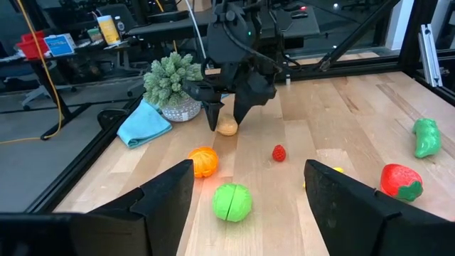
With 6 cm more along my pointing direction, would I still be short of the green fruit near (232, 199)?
yes
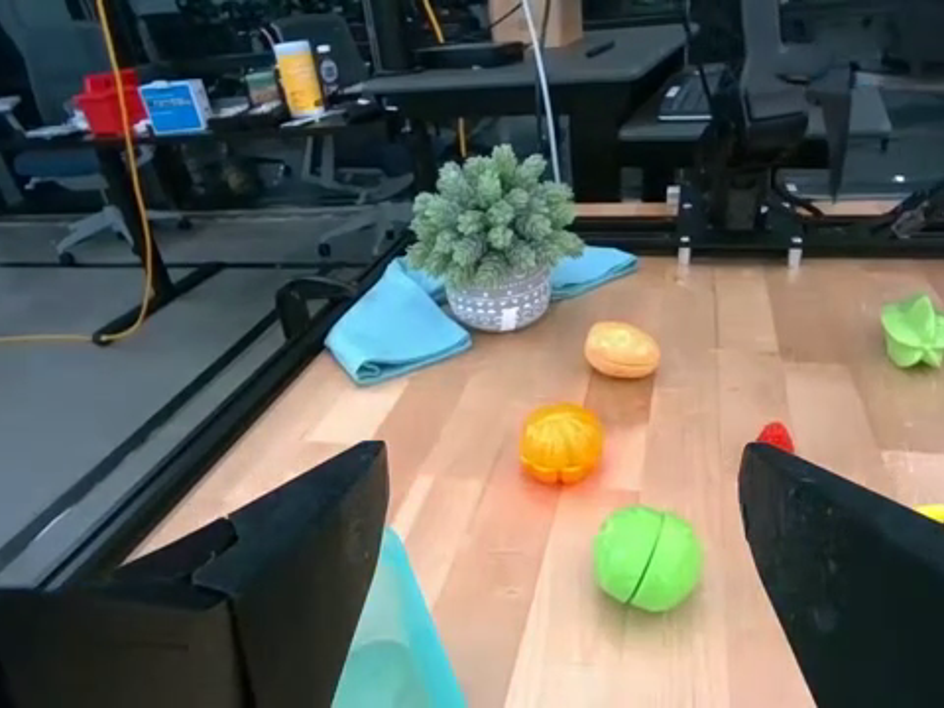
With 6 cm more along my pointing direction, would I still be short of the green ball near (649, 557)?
yes
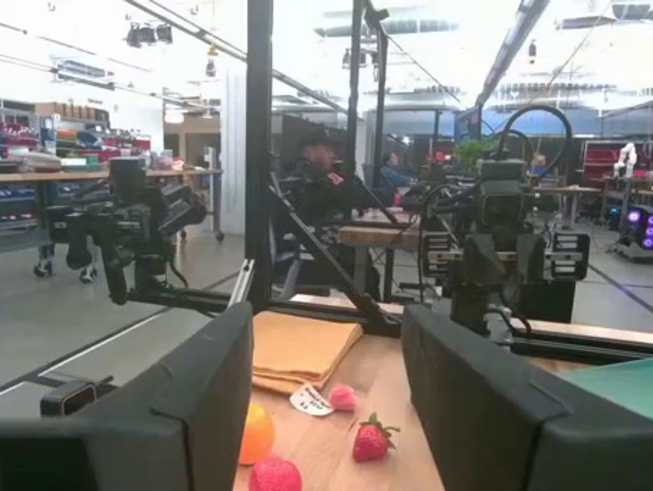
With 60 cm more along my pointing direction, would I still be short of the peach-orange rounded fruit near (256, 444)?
no
